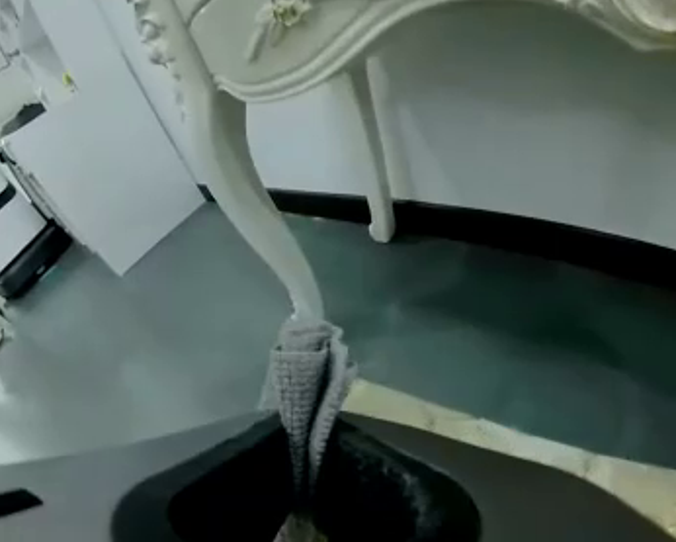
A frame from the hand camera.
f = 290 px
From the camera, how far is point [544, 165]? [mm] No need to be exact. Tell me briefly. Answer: 520 mm.
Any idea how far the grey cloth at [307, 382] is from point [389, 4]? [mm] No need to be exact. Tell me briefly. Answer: Best guess: 203 mm.
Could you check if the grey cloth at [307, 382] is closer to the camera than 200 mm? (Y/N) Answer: Y.
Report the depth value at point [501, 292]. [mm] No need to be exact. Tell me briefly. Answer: I'd say 638 mm.
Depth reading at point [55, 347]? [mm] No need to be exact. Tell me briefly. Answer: Around 980 mm.
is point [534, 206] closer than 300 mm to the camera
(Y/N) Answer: N.
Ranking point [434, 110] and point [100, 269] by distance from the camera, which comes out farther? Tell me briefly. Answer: Probably point [100, 269].
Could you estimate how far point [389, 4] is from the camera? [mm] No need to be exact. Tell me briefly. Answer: Point [389, 4] sits about 137 mm away.
